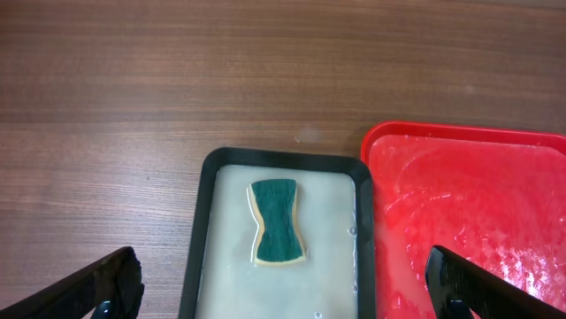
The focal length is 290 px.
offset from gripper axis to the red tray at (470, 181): right: 23.6 cm, then down: 10.9 cm
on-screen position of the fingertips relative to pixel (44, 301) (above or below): above
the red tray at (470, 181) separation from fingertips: 35.4 cm
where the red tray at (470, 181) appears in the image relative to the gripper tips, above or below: above
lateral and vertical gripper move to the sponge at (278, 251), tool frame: left: 0.5 cm, then down: 14.3 cm
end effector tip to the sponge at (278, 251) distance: 21.1 cm
